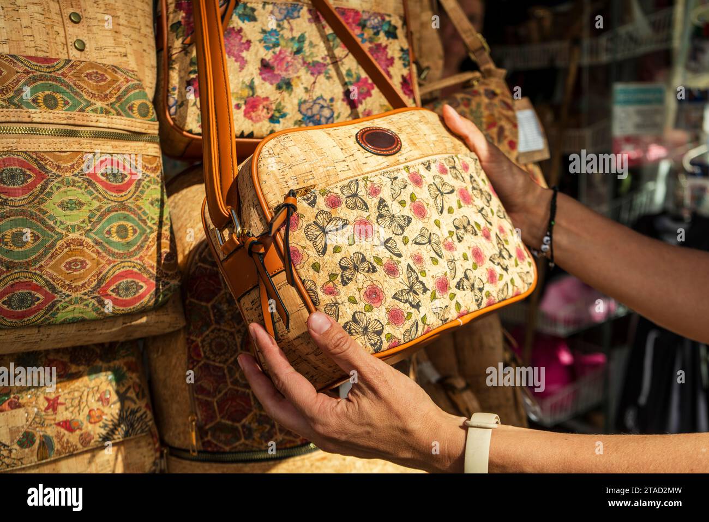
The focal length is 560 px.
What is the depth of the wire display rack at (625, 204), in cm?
227.0
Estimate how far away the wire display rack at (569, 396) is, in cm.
223.8
